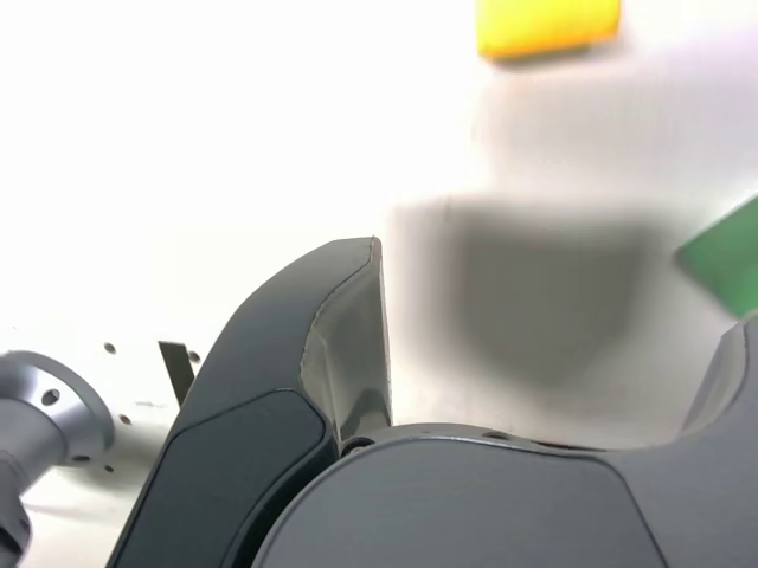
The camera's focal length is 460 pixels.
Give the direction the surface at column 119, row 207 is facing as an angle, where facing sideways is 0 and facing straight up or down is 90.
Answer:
90 degrees
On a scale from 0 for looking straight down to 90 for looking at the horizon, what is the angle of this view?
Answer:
30 degrees
